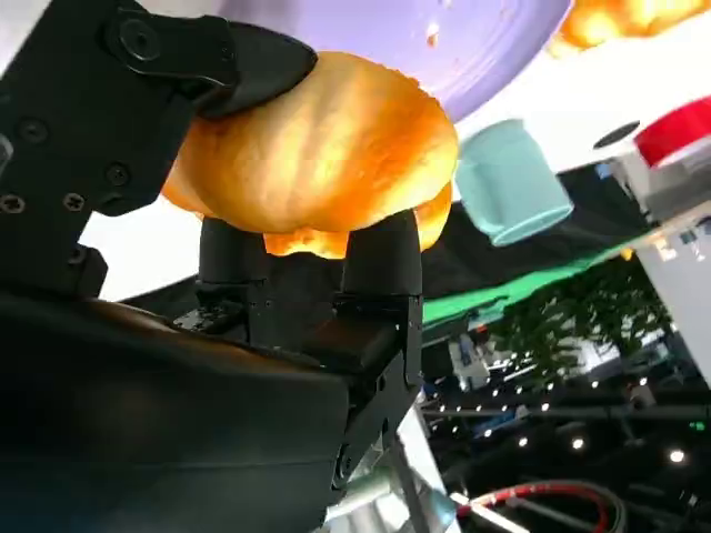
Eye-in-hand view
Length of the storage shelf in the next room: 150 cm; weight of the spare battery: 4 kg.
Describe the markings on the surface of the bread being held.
Pale and golden-brown stripes
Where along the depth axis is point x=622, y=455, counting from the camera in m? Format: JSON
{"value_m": 4.51}
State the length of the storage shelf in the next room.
150 cm
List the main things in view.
Black gripper, bread, purple plate, teal cup, red round object
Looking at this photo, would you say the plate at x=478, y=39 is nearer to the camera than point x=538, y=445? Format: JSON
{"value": true}
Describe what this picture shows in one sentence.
A black robotic gripper holds a golden-brown piece of bread near a purple plate and a light teal cup, with a dark room dotted with lights in the background.
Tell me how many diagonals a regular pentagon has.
A regular pentagon has five diagonals.
